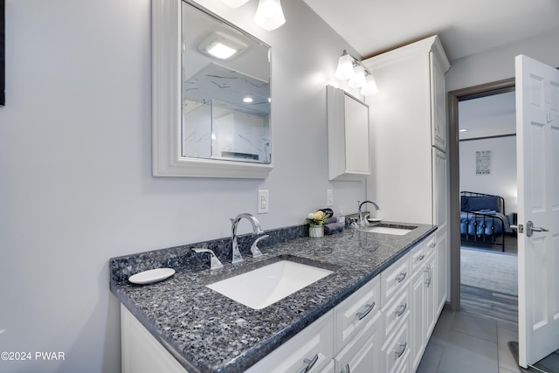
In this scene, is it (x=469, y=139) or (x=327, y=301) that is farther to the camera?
(x=469, y=139)

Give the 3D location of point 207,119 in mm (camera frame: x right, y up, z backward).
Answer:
(-305, 284, -1079)

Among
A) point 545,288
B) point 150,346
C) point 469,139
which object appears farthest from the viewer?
point 469,139

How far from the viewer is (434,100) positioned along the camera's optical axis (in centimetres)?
214

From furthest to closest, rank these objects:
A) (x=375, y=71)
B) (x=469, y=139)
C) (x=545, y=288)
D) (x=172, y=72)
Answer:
1. (x=469, y=139)
2. (x=375, y=71)
3. (x=545, y=288)
4. (x=172, y=72)

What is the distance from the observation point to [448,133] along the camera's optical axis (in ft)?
8.53

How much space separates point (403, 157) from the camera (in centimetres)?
224

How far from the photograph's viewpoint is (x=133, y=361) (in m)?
0.77

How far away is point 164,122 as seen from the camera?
3.11ft

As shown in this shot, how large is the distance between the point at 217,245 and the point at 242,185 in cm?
32

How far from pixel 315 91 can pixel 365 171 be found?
791mm

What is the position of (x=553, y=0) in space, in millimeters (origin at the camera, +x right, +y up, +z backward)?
(1855, 1261, -1729)

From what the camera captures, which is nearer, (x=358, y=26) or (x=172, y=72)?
(x=172, y=72)

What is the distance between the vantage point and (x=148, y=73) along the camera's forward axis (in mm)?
943

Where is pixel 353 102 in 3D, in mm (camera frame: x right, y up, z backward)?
(599, 681, -2072)

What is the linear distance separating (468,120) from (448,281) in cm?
379

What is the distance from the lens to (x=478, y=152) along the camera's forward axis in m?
6.36

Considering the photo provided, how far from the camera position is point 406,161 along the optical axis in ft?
7.30

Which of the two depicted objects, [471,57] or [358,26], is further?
[471,57]

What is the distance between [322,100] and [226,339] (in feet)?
5.47

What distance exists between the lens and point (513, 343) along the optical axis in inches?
75.5

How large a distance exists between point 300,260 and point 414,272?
0.83 m

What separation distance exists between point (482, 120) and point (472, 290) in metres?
3.56
